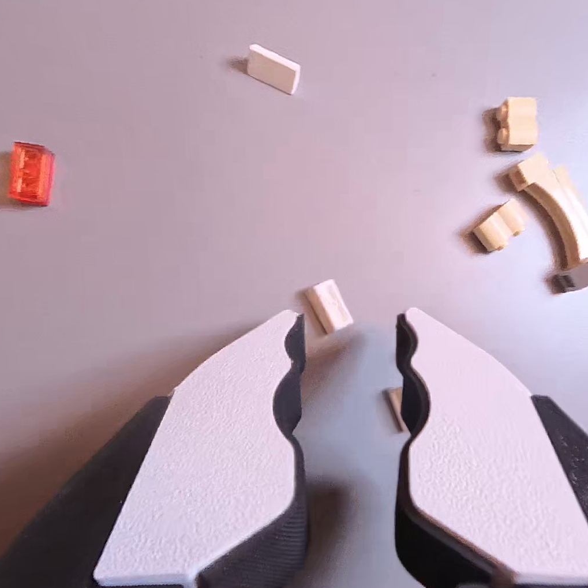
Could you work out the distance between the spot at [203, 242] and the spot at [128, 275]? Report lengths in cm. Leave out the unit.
2.5
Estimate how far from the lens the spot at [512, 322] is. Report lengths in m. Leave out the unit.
0.157
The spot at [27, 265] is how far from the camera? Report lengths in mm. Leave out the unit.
156
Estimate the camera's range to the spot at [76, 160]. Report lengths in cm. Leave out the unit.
16.0
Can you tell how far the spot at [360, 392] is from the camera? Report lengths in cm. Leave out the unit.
15.3
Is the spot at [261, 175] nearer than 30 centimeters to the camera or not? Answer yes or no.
yes
